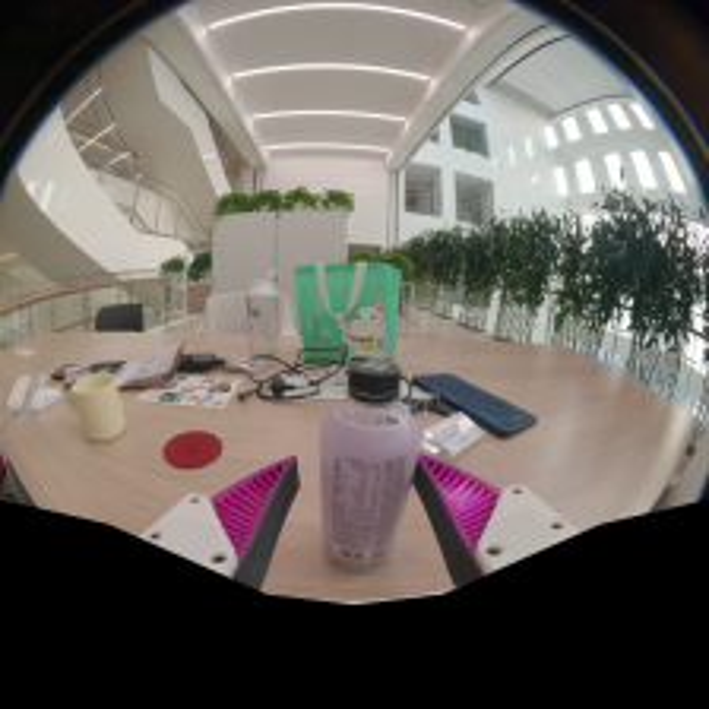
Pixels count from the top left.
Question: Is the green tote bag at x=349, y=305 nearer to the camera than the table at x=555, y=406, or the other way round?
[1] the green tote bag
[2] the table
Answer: [2] the table

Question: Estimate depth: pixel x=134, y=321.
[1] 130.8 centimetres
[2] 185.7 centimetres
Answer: [1] 130.8 centimetres

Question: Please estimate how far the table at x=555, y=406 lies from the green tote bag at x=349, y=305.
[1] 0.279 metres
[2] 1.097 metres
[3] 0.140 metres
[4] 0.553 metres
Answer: [4] 0.553 metres

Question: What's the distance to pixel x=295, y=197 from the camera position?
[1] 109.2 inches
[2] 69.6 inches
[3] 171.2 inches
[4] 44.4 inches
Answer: [1] 109.2 inches

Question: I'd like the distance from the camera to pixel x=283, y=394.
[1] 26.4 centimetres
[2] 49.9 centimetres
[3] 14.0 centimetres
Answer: [2] 49.9 centimetres

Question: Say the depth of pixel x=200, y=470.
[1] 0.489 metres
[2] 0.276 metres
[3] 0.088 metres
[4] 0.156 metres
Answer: [2] 0.276 metres

